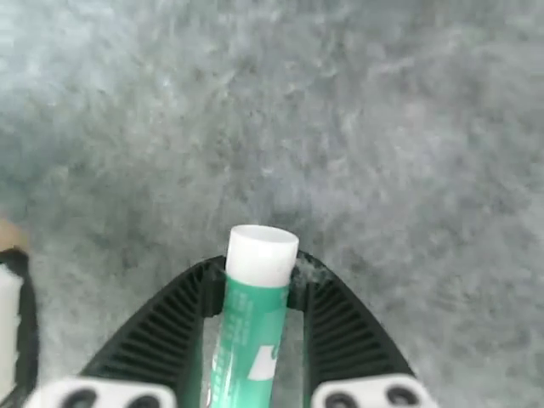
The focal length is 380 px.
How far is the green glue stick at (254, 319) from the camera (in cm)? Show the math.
True span ≈ 1.8 cm
Edge pixels: (224, 314), (283, 324)
Span in the image = sqrt((283 - 224)^2 + (324 - 314)^2) = 60 px
Depth = focal length * true span / span in the image = 380 * 1.8 / 60 = 11.4 cm
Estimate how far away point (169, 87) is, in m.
0.12
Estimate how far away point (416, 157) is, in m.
0.12
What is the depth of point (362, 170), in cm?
12.4
